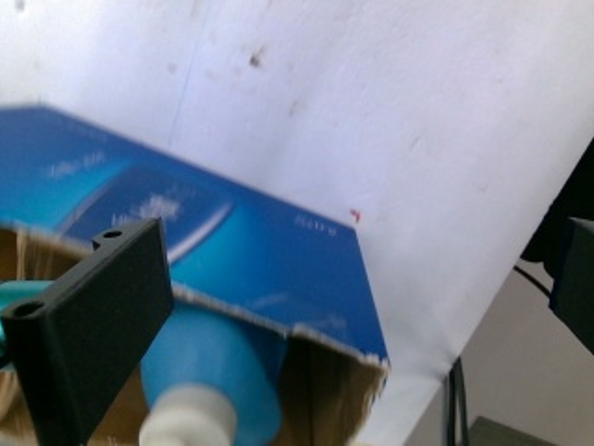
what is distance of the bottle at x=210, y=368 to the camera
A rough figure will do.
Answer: Approx. 161 millimetres
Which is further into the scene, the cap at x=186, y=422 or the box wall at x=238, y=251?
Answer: The box wall
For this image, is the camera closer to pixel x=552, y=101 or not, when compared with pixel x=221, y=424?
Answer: No
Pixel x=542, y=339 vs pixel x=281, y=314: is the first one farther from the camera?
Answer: Yes
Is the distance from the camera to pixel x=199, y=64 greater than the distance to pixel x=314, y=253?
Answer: Yes
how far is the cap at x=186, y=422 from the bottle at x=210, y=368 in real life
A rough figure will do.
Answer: Approx. 23 millimetres
